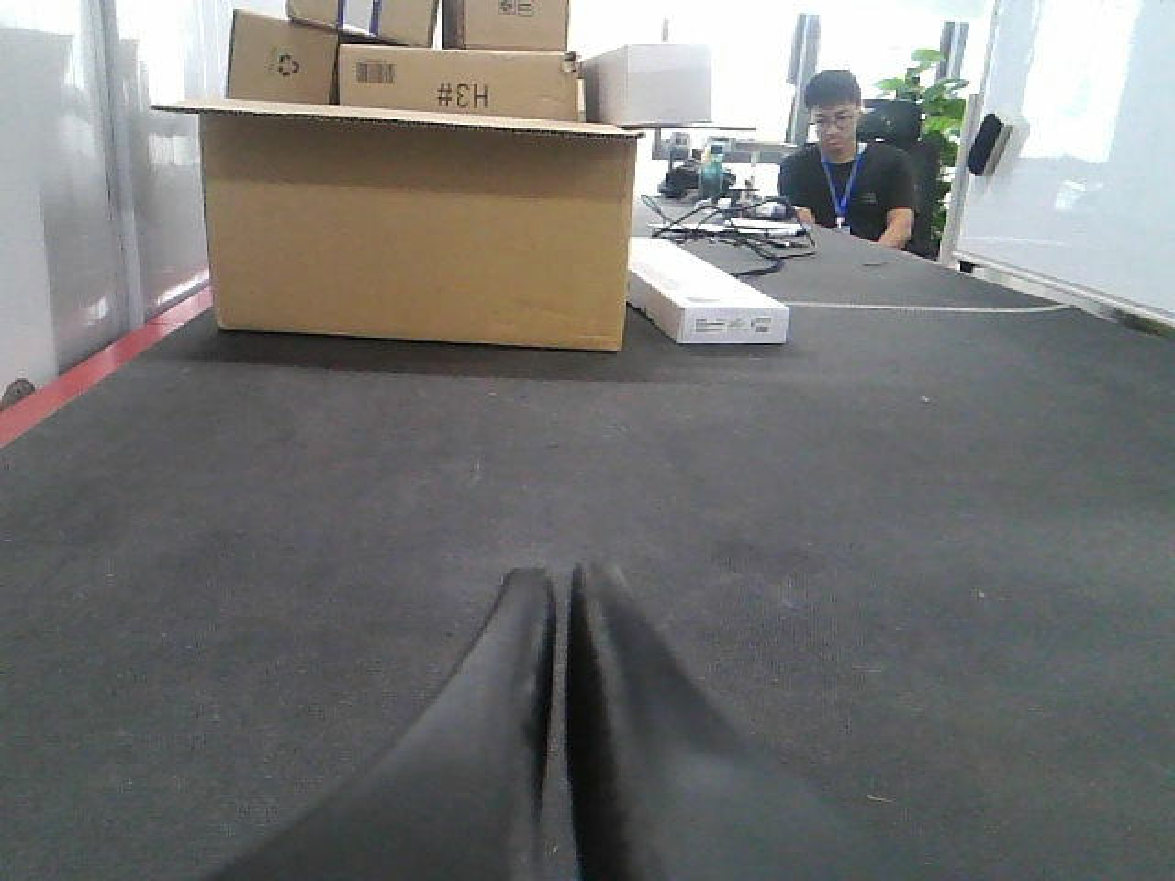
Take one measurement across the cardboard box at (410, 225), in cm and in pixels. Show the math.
Actual size ≈ 45.0 cm
Opposite edges: (205, 213), (629, 238)
Size in the image = √((629 − 205)² + (238 − 213)²) = 425 px
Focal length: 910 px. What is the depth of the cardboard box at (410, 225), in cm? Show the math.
Distance = focal length × actual size / size in the image = 910 × 45.0 / 425 = 96.4 cm
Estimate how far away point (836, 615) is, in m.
0.500
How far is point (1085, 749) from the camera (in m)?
0.404
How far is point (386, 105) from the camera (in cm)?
97.4
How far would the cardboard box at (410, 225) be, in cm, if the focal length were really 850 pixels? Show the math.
Distance = focal length × actual size / size in the image = 850 × 45.0 / 425 = 90.0 cm
